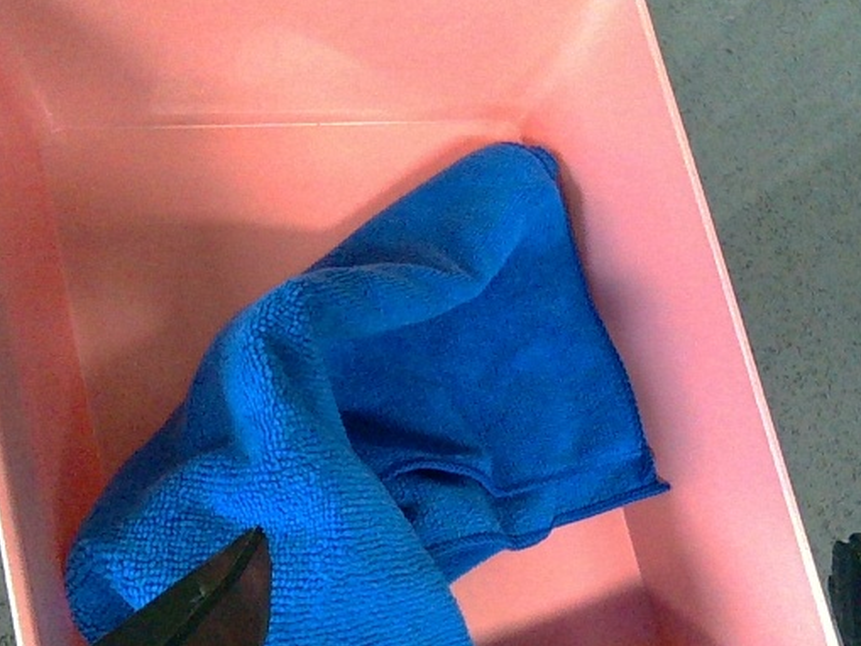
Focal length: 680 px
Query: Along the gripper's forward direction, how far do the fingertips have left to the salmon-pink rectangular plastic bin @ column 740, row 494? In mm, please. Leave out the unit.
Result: 119
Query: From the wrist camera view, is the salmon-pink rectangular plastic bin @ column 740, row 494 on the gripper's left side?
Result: No.
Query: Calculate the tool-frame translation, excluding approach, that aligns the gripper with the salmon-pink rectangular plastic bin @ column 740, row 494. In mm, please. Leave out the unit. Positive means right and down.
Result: [84, 82]
